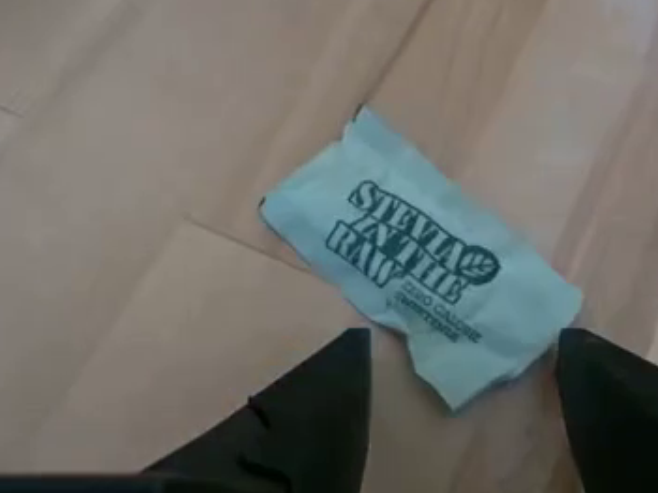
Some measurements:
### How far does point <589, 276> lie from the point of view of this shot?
0.110 m

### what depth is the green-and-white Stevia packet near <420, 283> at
0.112 m

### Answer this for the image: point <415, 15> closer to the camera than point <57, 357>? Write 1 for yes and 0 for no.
0

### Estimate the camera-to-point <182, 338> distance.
0.115 m

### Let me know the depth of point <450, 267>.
0.113 m

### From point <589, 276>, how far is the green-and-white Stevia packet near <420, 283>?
0.032 m

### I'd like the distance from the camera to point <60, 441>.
0.111 m

